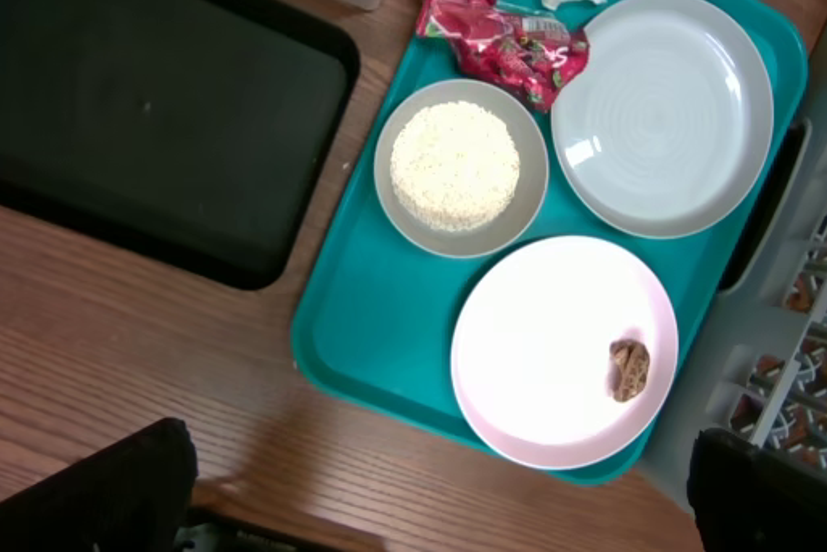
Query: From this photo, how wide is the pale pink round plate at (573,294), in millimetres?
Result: 184 millimetres
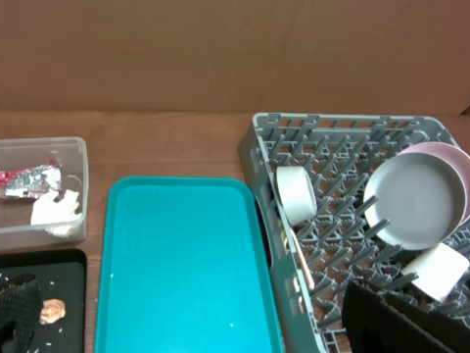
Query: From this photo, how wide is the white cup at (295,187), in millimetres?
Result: 62 millimetres
